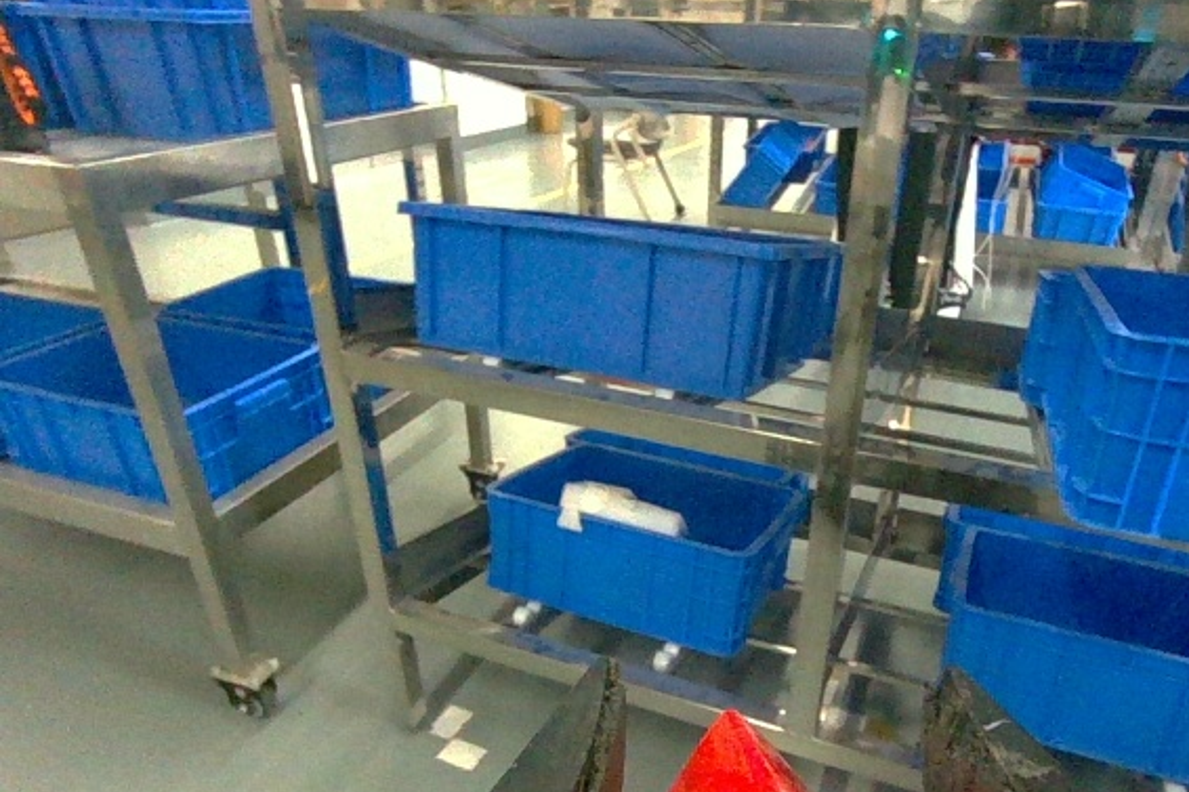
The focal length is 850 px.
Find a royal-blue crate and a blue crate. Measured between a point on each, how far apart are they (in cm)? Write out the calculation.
Royal-blue crate: at (694, 593), depth ≈ 118.5 cm
Blue crate: at (687, 309), depth ≈ 93.2 cm
Difference in the image plane ≈ 33.8 cm
Depth difference = 118.5 − 93.2 = 25.3 cm
Total distance = √(difference in the image plane² + depth difference²) = √(33.8² + 25.3²) = 42.2 cm
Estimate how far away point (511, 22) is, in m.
0.856
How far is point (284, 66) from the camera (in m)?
0.908
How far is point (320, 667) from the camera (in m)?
1.556
